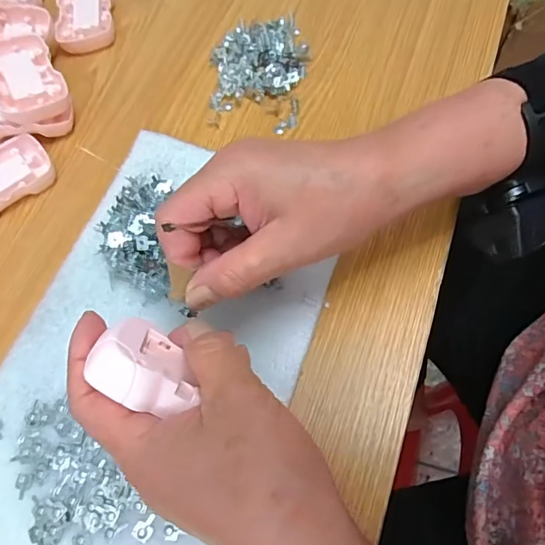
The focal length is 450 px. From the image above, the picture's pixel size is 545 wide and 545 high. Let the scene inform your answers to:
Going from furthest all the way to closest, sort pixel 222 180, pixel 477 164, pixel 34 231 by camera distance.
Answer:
pixel 34 231
pixel 477 164
pixel 222 180

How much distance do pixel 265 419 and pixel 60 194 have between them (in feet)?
0.938

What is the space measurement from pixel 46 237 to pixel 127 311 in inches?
4.05

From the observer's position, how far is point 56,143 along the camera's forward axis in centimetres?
39.5

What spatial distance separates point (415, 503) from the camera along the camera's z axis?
411 millimetres

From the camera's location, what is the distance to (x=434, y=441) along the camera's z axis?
95.8 cm

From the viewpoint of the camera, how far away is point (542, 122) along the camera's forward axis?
0.800ft

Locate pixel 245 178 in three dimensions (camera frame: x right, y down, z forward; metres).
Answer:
(-0.013, -0.043, 0.213)

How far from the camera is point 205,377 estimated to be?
0.644 ft

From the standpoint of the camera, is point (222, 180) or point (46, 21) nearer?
point (222, 180)

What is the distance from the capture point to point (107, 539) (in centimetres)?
24.4

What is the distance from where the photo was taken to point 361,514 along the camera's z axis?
245 mm

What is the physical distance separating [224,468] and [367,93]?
0.336 meters

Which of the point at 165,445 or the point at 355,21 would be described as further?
the point at 355,21

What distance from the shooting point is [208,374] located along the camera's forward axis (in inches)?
7.74

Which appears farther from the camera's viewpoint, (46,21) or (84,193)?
(46,21)

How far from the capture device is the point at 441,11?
0.427 metres

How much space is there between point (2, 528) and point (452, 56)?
1.573 ft

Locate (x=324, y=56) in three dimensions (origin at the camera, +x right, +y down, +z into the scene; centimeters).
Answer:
(4.6, -19.1, 41.5)

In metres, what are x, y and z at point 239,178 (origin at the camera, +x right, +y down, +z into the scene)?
(-0.016, -0.043, 0.213)

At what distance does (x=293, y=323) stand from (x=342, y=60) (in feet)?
0.835

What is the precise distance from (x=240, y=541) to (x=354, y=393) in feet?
0.439

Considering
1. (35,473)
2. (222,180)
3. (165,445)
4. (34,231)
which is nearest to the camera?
(165,445)
